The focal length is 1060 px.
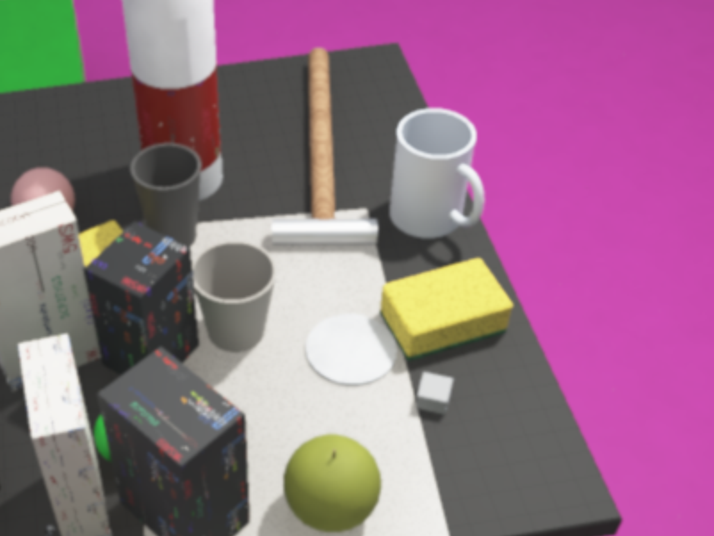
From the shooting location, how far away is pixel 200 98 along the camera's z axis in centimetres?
109.0

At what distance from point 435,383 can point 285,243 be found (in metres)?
0.240

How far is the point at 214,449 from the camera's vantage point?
777 millimetres

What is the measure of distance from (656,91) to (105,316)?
206.7 centimetres

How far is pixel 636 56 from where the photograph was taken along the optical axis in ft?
9.260

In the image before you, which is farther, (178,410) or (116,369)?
(116,369)

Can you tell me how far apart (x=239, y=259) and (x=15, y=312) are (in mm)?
224

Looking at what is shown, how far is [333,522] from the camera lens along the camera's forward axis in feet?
2.806

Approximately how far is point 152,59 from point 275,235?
22.0cm

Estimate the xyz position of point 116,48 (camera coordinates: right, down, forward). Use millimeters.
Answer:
(-629, -574, 2768)

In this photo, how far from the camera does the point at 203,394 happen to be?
79.7 cm

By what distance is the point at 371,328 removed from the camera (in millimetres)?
1056

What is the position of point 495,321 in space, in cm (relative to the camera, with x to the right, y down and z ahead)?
(13.3, 5.2, 104.5)

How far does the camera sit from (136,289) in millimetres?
898

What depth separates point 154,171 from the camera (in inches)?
43.42
